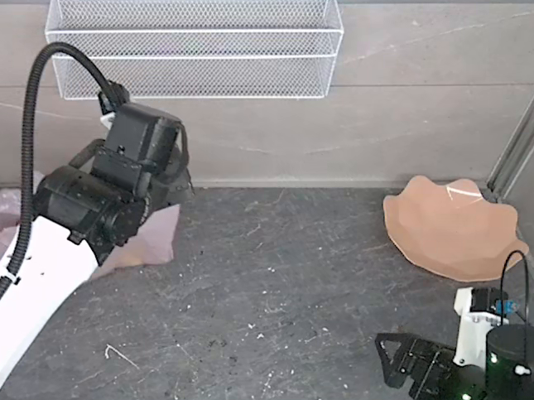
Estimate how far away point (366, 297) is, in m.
1.065
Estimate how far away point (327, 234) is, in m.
1.157
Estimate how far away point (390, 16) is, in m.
0.985
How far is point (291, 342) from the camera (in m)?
1.006
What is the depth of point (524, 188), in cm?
122.1
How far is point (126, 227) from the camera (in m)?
0.545
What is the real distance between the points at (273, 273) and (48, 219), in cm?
65.2
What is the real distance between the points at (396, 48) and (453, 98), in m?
0.164
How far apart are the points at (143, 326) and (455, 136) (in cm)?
70.4
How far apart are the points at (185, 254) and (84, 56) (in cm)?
56.2
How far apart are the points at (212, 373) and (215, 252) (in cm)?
24.7
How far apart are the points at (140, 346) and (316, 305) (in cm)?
31.4
